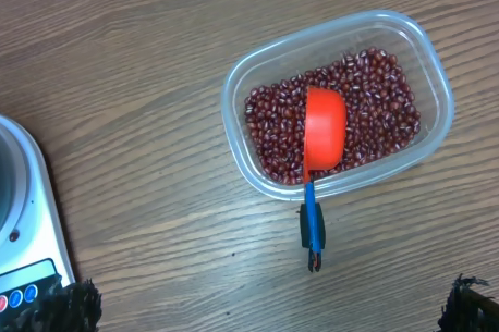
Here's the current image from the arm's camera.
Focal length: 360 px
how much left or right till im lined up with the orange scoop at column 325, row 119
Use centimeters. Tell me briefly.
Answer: Something like 3.4 cm to the right.
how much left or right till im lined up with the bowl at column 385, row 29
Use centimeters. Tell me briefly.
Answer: Something like 8.2 cm to the right.
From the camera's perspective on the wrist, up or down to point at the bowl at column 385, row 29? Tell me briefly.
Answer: Needs to go up.
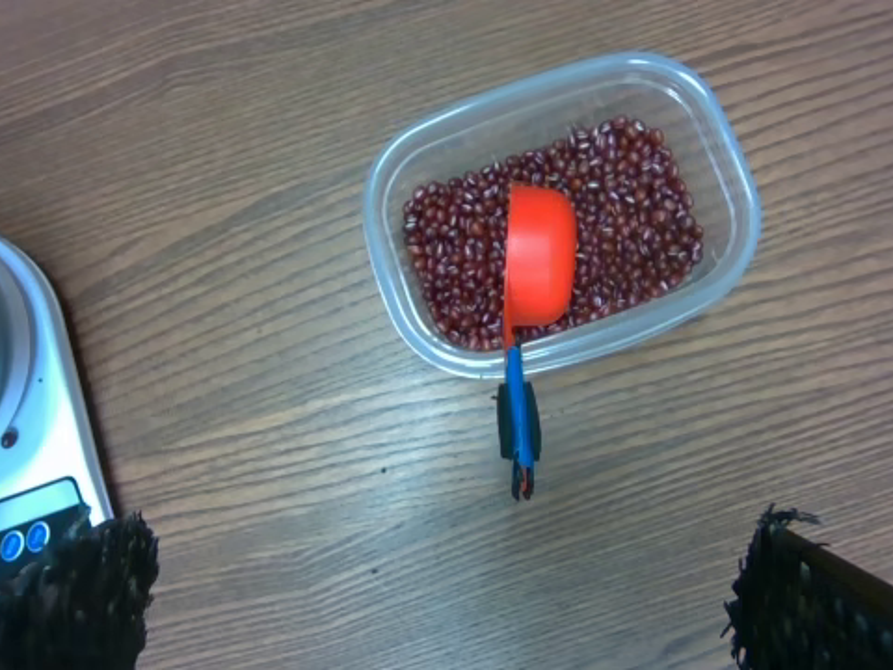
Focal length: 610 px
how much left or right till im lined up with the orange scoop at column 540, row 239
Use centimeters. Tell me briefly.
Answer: Something like 3.4 cm to the right.
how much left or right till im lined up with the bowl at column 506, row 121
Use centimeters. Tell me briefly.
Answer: Something like 2.2 cm to the right.
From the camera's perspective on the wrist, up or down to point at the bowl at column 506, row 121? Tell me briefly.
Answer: Needs to go up.
